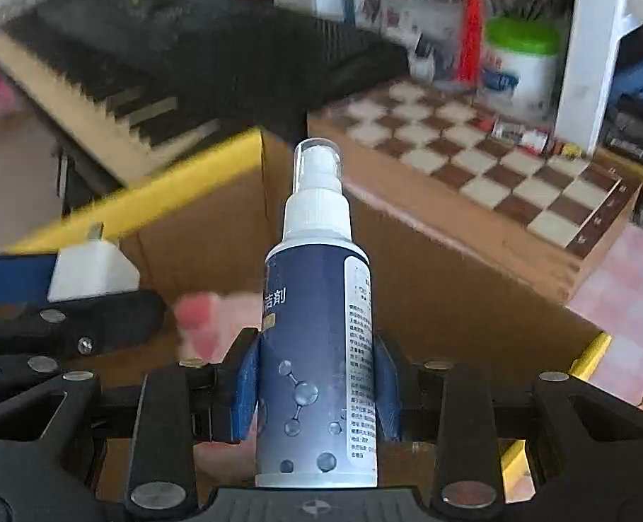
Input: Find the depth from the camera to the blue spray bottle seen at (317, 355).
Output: 119 mm
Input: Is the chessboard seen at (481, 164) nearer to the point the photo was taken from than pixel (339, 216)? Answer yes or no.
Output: no
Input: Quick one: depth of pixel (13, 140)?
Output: 2086 mm
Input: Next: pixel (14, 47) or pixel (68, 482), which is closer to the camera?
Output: pixel (68, 482)
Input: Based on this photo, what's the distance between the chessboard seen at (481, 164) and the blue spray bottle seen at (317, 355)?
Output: 345 mm
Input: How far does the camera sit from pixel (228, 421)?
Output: 98 mm
